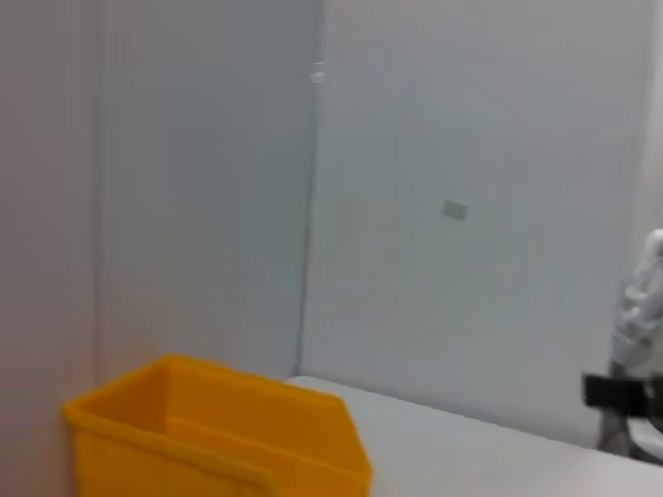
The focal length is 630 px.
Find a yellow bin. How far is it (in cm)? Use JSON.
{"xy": [184, 427], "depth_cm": 59.7}
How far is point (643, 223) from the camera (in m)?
2.409
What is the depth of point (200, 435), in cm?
59.2
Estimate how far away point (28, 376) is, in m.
0.463
